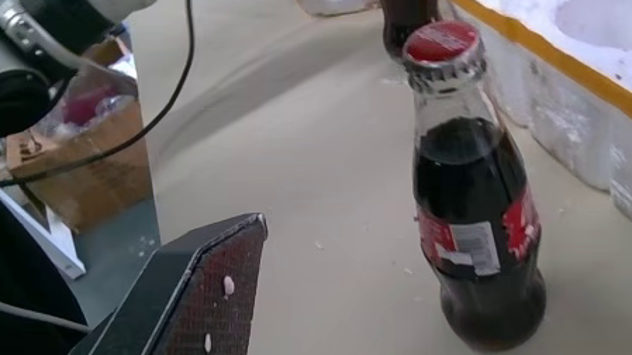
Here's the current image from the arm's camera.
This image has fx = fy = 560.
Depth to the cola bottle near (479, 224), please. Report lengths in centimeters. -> Approximately 22.7 cm
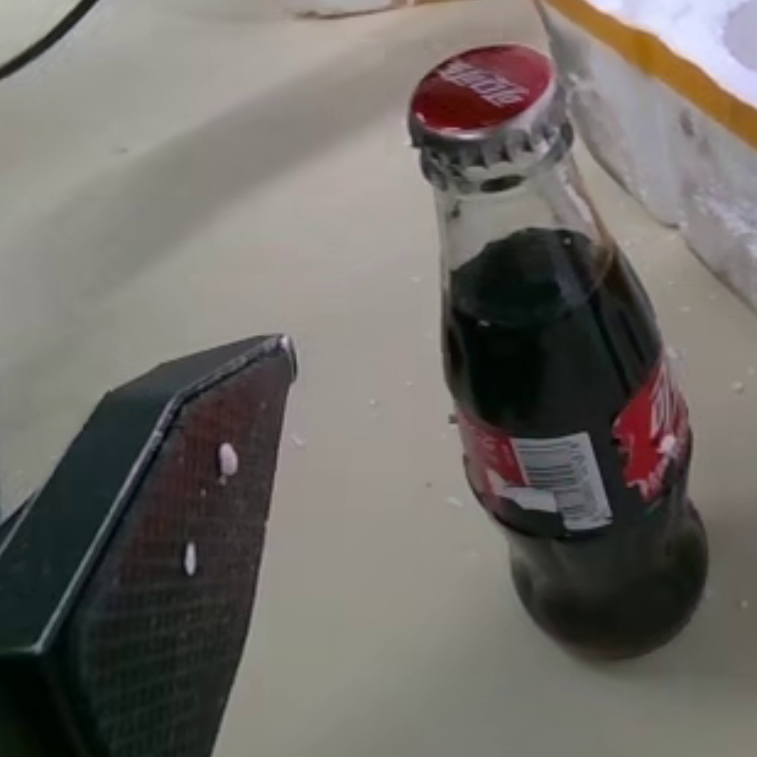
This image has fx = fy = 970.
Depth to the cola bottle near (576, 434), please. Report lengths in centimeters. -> Approximately 20.5 cm
